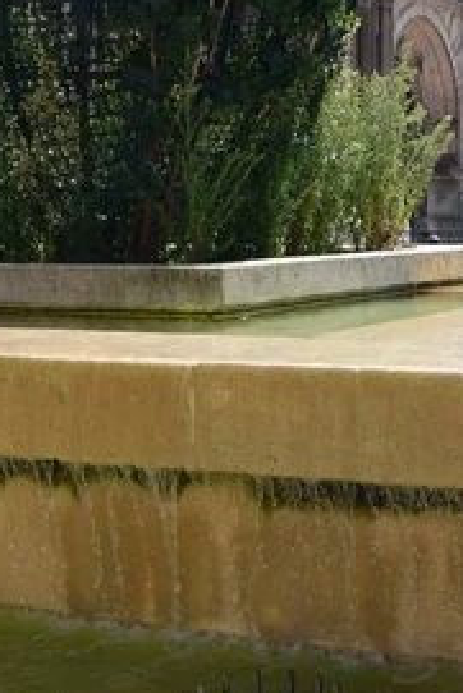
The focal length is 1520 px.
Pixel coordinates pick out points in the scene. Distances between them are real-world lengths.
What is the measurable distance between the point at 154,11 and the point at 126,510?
332 centimetres

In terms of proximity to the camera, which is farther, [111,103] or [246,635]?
[111,103]

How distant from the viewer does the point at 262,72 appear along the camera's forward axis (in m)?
8.24

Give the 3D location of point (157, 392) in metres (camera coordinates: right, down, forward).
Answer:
(-0.23, 0.14, 4.76)

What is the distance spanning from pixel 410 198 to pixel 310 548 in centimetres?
621

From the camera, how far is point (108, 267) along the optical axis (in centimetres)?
708

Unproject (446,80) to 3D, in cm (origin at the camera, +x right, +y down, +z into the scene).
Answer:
(555, -687, 3868)

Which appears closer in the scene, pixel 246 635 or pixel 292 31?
pixel 246 635

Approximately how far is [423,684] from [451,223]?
113 ft

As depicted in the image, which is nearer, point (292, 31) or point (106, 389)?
point (106, 389)

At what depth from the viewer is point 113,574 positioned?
4966mm

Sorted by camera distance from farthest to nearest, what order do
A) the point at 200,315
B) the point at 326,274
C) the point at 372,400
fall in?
1. the point at 326,274
2. the point at 200,315
3. the point at 372,400

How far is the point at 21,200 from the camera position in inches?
311

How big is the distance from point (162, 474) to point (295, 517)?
472 mm

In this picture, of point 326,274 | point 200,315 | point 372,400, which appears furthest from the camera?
point 326,274

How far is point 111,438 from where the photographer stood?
4878mm

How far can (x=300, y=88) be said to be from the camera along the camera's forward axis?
27.6ft

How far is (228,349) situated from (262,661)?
1202 mm

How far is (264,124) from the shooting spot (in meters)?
8.34

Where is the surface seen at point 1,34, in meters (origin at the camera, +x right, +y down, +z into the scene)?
(-1.18, -1.60, 7.80)

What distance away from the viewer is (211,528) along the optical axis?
15.6ft

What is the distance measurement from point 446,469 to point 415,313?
3.44m

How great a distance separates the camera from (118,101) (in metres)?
7.75
